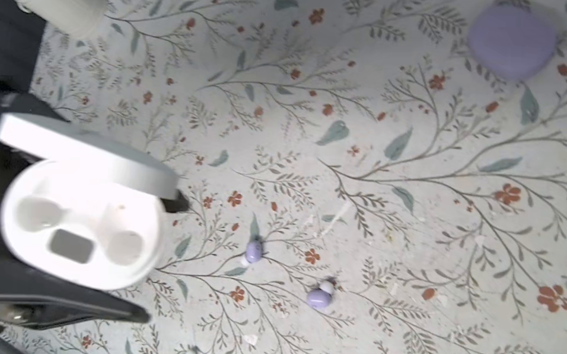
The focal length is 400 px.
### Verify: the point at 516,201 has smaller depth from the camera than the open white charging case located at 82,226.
nope

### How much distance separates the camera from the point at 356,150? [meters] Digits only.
0.394

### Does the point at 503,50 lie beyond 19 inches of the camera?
nope

